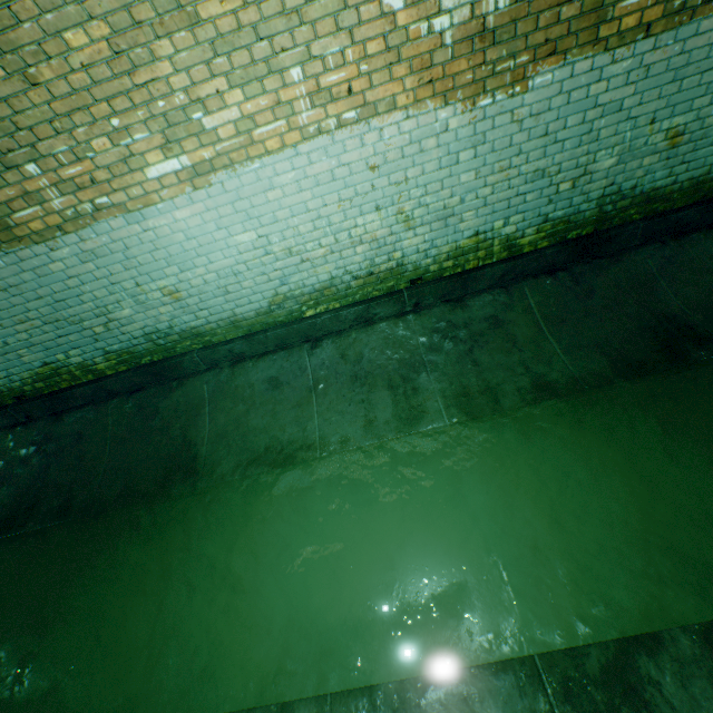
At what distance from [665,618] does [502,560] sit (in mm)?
901

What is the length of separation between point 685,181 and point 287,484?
4915mm

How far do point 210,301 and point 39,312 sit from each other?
1.71 meters

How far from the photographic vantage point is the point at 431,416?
3.39 m

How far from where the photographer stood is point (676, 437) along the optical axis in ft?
9.21

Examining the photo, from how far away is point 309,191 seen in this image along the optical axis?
3.18 meters

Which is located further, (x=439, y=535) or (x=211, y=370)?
(x=211, y=370)

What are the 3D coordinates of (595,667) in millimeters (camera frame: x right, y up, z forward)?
(1311, -1708, 1956)

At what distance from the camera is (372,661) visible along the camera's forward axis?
233 centimetres

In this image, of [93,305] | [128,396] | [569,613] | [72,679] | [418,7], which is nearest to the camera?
[569,613]

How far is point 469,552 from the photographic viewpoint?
2.62 meters

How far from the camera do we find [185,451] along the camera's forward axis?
3.86m

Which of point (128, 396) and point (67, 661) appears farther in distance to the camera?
point (128, 396)

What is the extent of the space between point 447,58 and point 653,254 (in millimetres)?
2891

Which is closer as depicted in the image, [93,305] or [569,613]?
[569,613]

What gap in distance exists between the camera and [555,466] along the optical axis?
2.89m

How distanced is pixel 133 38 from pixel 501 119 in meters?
2.75

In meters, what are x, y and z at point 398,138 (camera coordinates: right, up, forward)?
(0.35, 1.82, 2.98)

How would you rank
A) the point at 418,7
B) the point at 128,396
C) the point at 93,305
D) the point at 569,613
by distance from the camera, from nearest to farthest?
1. the point at 569,613
2. the point at 418,7
3. the point at 93,305
4. the point at 128,396

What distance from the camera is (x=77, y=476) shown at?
4008 millimetres

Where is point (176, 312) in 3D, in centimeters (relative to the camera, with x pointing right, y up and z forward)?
(-194, 48, 385)

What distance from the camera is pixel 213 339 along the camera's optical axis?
4.15 meters

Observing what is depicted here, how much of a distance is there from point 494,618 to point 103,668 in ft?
9.60
